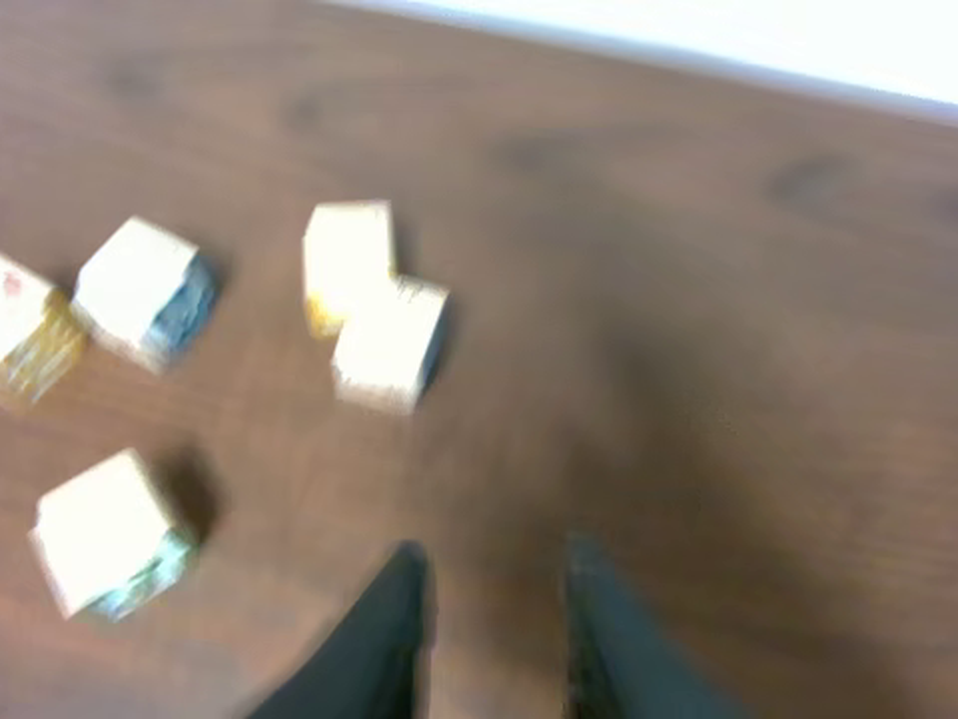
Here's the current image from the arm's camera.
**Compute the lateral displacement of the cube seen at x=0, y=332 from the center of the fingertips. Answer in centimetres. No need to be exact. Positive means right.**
-16

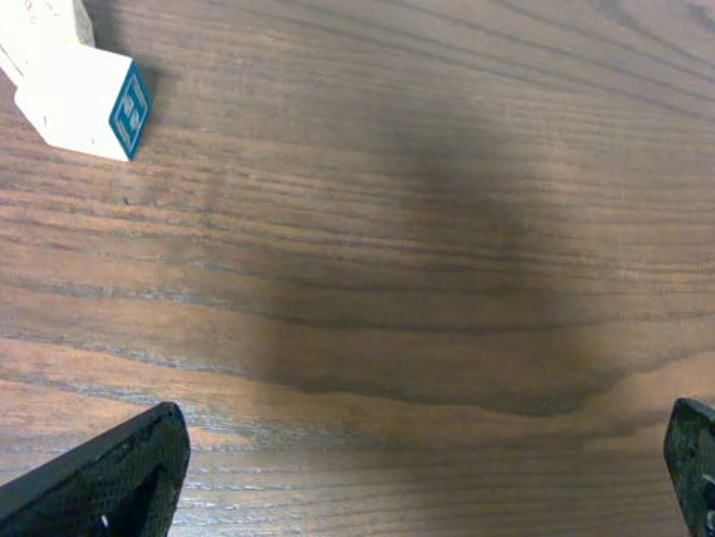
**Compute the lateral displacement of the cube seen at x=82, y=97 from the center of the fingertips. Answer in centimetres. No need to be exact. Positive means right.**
-12

